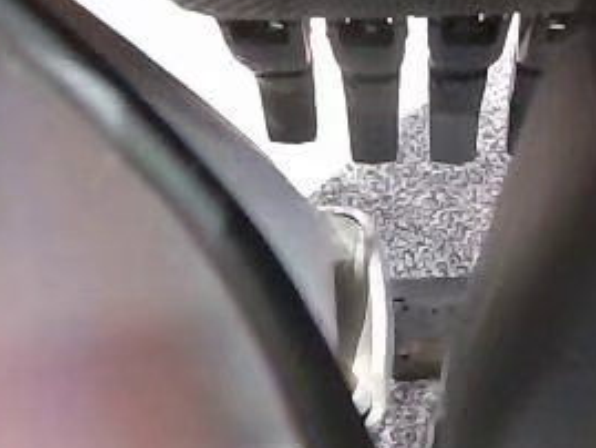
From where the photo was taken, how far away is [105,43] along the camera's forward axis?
0.268 ft

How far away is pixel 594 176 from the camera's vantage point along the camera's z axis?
5.9 cm

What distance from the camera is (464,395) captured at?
83 millimetres

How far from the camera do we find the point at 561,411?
7.0 cm

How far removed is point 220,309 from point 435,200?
40.5 cm

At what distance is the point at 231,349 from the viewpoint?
0.354 feet

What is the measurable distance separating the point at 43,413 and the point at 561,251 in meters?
0.064

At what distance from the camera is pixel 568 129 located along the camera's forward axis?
62 millimetres

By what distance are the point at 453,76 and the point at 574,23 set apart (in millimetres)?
73

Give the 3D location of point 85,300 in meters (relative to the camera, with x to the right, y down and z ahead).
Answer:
(-0.027, 0.010, 0.093)

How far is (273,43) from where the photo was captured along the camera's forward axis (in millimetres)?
115

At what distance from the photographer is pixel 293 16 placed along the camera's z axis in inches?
3.49

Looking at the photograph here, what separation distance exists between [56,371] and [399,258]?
418 millimetres

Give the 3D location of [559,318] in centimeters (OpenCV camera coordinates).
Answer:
(2.7, 1.0, 6.7)

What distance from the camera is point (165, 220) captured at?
0.325ft

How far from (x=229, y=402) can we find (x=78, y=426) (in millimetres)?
24

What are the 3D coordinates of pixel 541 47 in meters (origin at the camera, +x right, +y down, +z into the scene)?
(0.041, -0.030, 0.108)

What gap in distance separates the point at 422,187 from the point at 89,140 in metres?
0.429
